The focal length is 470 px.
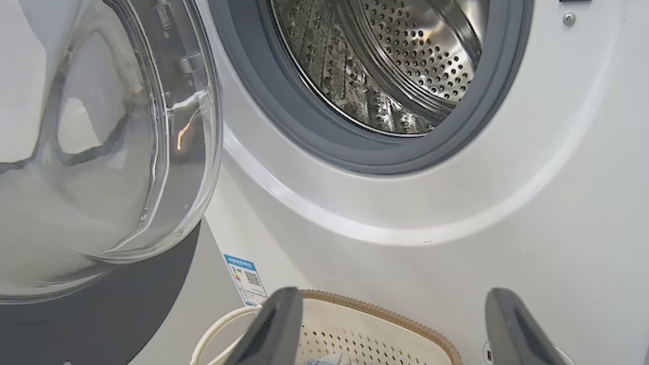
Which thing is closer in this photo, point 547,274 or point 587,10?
point 587,10

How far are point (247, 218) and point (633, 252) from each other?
1.482 feet

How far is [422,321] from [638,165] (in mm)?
298

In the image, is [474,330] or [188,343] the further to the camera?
[188,343]

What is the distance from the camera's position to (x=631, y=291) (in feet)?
1.137

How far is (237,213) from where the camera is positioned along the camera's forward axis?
2.087ft

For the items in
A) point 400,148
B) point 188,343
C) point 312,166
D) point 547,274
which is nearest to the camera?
point 547,274

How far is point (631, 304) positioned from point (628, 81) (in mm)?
187

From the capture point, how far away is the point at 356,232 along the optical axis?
0.520 metres

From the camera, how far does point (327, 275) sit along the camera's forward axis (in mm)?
585

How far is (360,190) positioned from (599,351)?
28.2cm

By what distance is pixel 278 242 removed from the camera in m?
0.616

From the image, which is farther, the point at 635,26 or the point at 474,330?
the point at 474,330

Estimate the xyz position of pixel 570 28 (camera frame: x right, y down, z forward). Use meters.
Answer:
(0.168, -0.105, 0.308)

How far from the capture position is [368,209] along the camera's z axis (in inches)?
20.05

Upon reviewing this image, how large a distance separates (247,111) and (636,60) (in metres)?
0.381

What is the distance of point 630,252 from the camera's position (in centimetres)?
33.3

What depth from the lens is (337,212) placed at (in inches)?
21.14

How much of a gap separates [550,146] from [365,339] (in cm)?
32.2

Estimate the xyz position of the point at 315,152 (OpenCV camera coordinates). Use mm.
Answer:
(-8, -32, 507)

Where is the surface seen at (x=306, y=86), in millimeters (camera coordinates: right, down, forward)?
(-19, -106, 530)

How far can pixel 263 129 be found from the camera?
539 millimetres

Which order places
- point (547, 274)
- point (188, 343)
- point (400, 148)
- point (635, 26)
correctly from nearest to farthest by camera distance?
1. point (635, 26)
2. point (547, 274)
3. point (400, 148)
4. point (188, 343)
